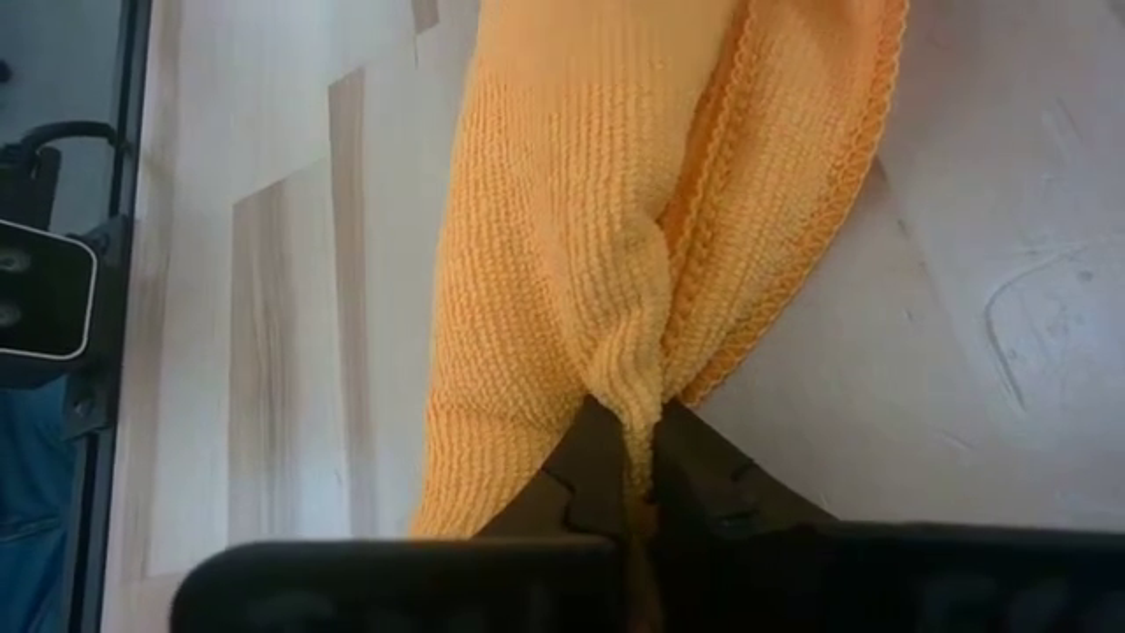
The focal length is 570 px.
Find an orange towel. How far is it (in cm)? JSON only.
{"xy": [670, 132], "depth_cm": 10.2}
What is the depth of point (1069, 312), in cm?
8.1
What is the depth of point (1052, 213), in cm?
8.4
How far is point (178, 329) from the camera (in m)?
0.159
